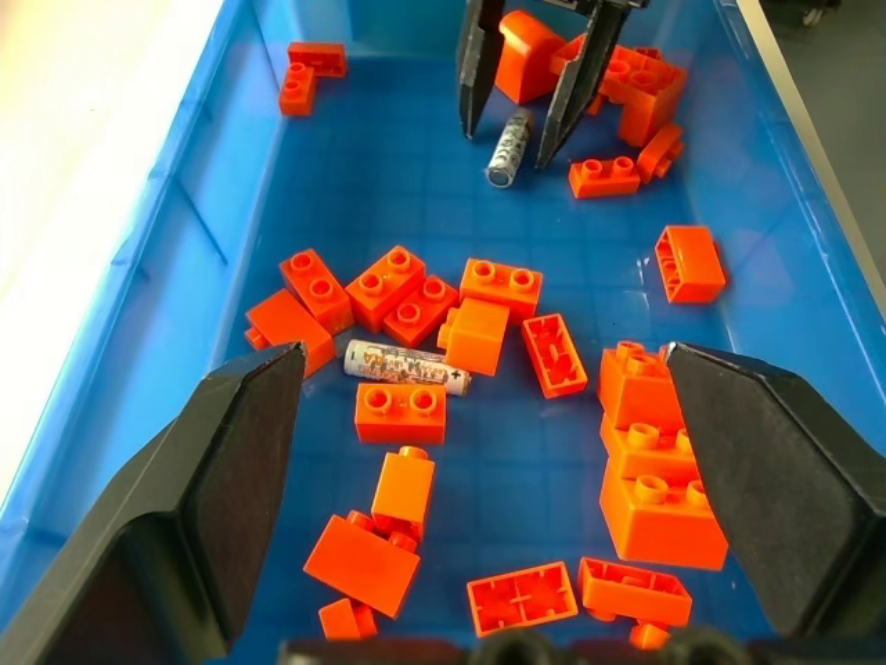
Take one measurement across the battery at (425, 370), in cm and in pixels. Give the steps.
Physical size ≈ 4.5 cm
Edge pixels: (345, 355), (470, 379)
Size in pixels = √((470 − 345)² + (379 − 355)²) = 127 px
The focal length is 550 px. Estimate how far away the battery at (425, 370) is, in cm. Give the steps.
Distance = focal length × physical size ÷ size in pixels = 550 × 4.5 ÷ 127 = 19.5 cm
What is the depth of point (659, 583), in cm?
15.9
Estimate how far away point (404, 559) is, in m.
0.156
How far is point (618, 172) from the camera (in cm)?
24.4
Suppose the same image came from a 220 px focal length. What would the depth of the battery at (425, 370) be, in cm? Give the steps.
Distance = focal length × physical size ÷ size in pixels = 220 × 4.5 ÷ 127 = 7.8 cm
